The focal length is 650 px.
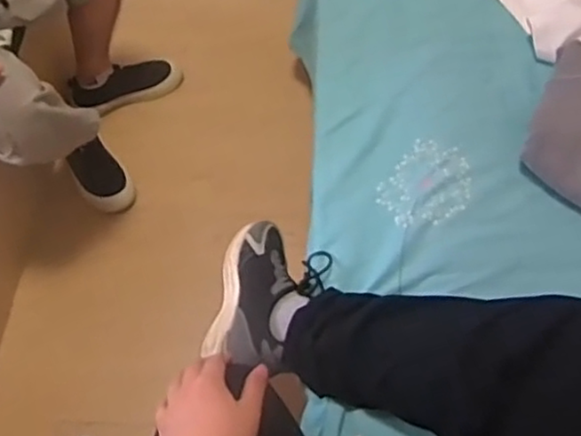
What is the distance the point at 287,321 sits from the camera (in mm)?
879

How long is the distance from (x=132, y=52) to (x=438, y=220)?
3.501 ft

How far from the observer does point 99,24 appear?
140.9cm

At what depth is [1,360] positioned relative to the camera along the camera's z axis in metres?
1.310

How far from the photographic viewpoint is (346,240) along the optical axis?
0.951m

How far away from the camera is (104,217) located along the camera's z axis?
144.2 centimetres

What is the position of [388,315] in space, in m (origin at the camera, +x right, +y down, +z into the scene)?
(0.121, 0.117, 0.832)

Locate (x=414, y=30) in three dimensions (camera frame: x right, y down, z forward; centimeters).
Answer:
(22.5, -34.2, 114.3)

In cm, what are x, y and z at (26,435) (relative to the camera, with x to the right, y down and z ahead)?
(-48.0, 38.6, 124.7)

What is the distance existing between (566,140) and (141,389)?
0.875 meters

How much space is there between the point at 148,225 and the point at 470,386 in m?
0.895

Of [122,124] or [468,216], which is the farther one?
[122,124]

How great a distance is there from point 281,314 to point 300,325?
0.045 m

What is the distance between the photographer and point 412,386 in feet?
2.464

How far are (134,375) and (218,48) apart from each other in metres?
0.834

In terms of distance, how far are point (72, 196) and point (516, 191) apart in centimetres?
95.1

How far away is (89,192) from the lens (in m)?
1.453

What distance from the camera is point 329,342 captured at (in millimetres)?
828

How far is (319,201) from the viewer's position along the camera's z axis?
1012mm
